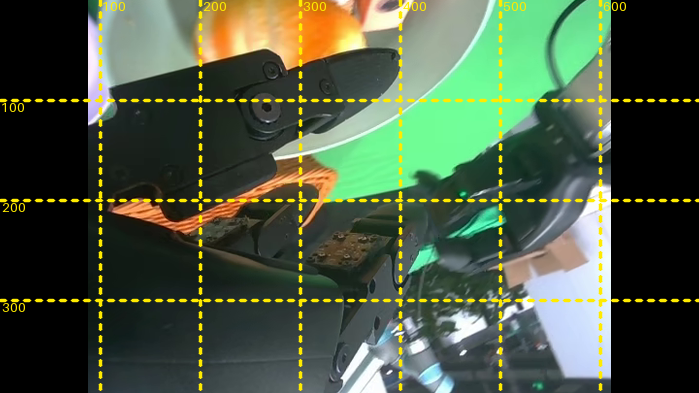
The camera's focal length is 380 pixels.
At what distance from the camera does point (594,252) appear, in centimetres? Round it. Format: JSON {"value_cm": 219}
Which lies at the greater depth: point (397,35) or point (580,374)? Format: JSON {"value": "point (580,374)"}
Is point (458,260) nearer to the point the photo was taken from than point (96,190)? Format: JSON {"value": false}
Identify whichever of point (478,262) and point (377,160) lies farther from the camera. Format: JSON {"value": "point (377,160)"}
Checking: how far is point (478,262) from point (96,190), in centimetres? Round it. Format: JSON {"value_cm": 27}
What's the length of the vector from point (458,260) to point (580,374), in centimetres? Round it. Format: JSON {"value_cm": 282}
